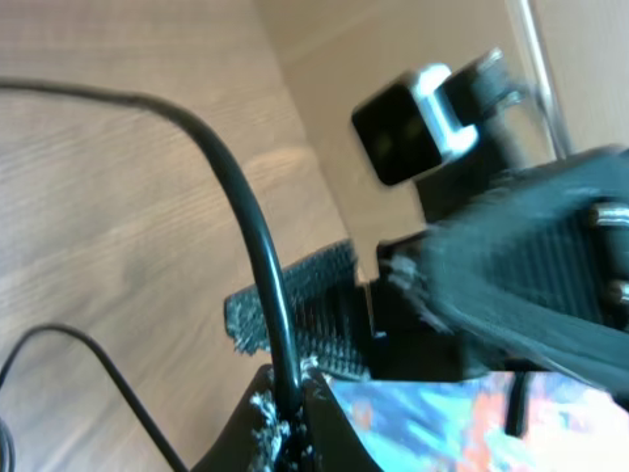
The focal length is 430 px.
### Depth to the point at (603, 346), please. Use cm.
roughly 10.8 centimeters

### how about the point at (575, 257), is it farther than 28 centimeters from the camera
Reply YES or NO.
NO

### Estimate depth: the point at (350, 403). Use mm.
roughly 1184 millimeters

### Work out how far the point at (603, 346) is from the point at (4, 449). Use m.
roughly 0.449 meters

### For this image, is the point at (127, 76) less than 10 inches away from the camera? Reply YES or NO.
NO

